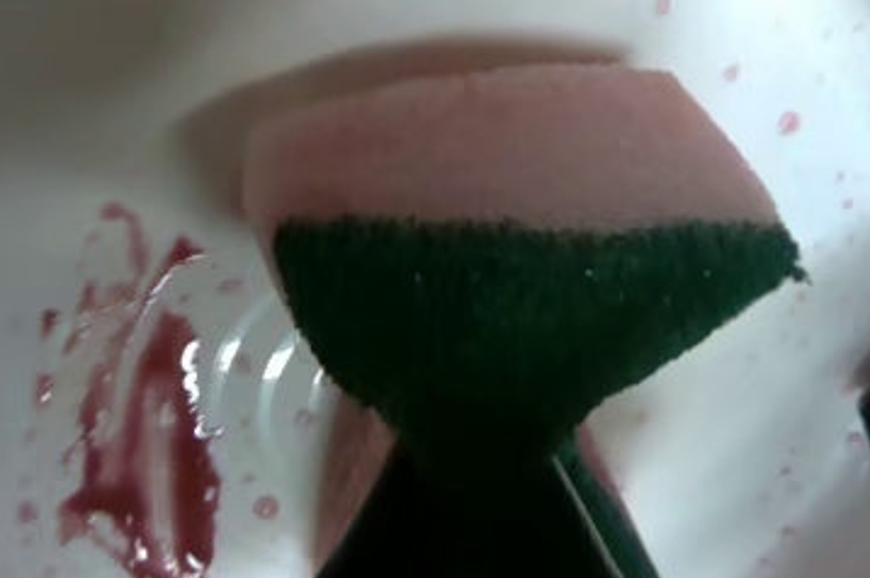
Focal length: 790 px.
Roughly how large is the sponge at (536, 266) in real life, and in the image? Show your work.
True span ≈ 4.2 cm
Opposite edges: (407, 83), (621, 387)
Apparent span = sqrt((621 - 407)^2 + (387 - 83)^2) = 372 px
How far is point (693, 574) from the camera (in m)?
0.15
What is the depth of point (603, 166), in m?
0.09
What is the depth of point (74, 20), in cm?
8.5
